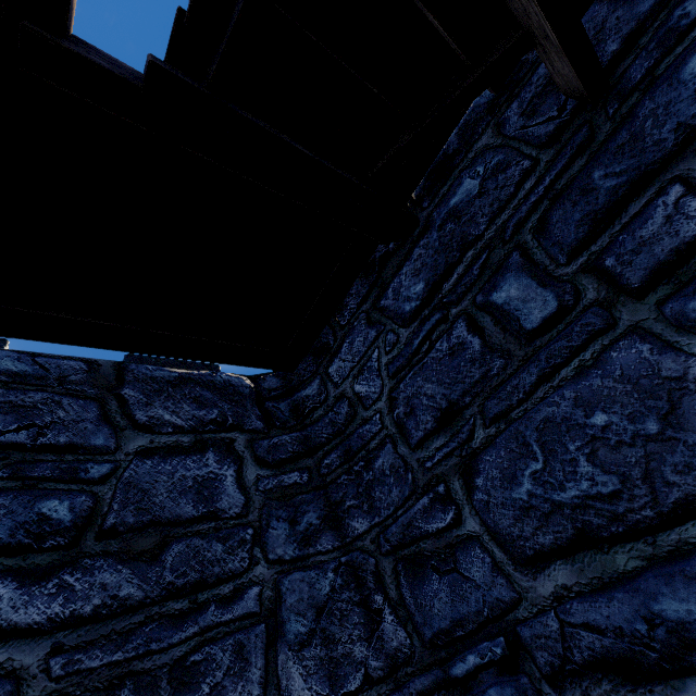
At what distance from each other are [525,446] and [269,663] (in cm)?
173

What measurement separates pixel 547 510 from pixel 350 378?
159 centimetres

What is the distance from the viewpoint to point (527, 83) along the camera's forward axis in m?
2.01

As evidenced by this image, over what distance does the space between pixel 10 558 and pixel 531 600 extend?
2391 mm

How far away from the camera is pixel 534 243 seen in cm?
184

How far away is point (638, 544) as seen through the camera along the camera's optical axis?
1.35 metres

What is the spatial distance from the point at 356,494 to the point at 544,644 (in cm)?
130

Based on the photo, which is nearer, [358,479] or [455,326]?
[455,326]

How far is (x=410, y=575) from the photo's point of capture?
211 centimetres

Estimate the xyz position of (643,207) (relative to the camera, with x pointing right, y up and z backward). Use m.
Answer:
(1.28, 0.61, -1.50)

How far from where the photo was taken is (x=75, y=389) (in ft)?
7.63

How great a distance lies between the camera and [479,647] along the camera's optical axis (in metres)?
1.75

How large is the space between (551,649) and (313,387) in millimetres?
2248

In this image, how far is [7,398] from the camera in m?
2.06

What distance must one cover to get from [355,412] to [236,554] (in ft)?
3.96

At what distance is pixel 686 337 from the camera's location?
134 cm

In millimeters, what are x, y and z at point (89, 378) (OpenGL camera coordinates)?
(-1809, -217, -2438)

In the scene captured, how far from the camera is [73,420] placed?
7.14ft

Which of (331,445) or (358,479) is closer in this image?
(358,479)

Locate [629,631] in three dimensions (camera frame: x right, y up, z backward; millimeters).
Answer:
(1079, -1088, -1336)

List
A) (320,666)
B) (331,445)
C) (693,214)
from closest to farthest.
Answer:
(693,214) → (320,666) → (331,445)

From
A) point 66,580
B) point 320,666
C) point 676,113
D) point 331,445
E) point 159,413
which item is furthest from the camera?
point 331,445

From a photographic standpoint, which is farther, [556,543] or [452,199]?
[452,199]
